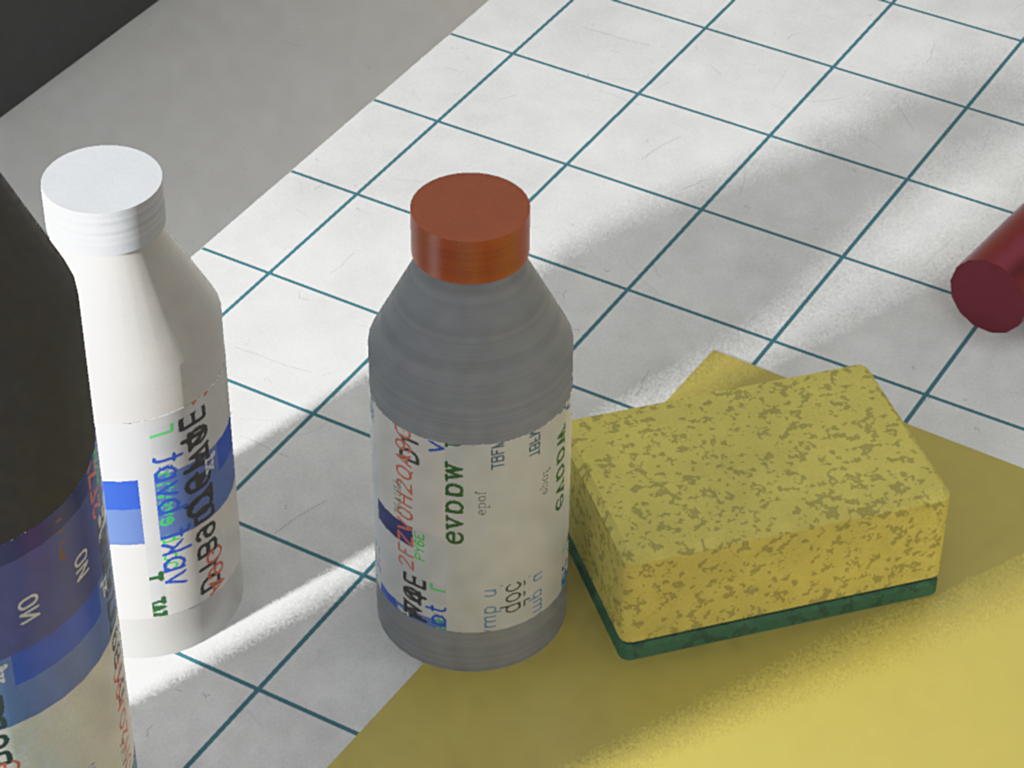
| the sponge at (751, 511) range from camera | 70.9 centimetres |
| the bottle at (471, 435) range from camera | 66.2 centimetres |
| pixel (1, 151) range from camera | 249.5 centimetres |
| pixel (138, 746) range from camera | 69.4 centimetres |
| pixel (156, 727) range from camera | 70.0 centimetres |
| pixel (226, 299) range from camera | 84.7 centimetres |
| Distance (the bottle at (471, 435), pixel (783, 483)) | 10.2 centimetres |
